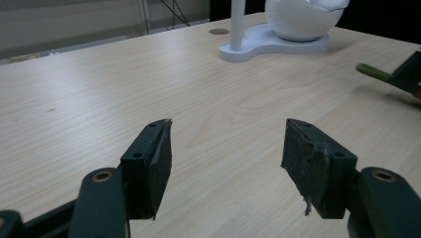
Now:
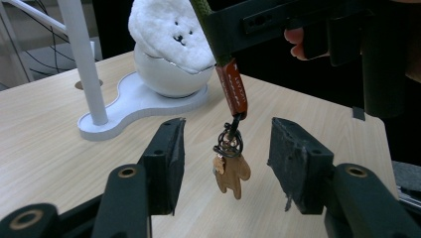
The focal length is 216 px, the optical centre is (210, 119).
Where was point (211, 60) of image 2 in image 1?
[343, 3]
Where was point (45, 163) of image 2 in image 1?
[198, 68]
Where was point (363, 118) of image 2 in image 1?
out of view
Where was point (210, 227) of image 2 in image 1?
[337, 122]
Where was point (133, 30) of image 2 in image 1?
out of view
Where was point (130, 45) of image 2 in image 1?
hidden
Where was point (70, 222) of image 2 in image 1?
on the gripper
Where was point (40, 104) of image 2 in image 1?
[187, 39]
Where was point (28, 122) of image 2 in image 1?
[182, 48]
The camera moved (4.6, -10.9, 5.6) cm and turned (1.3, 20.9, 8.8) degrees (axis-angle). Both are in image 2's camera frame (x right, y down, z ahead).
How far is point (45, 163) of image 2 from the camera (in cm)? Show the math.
Same point in image 1: (198, 68)
Lens distortion: small
Without the rotation = (198, 68) rotated by (-1.3, -20.9, -8.8) degrees = (106, 77)
Parallax in y = 77 - 163 = -86 px
Pixels from centre = 77 - 119 = -42 px
Depth = (focal length · move down - pixels from centre · move ahead) / parallax = (216 · (-10.9) - (-42) · 5.6) / (-86) = (-2354.4 - (-235.2)) / (-86) = -2119.2 / (-86) = 24.6 cm
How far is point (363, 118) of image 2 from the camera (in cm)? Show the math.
Same point in image 1: out of view, so can't triangulate
Depth by eye ≈ 39.7 cm
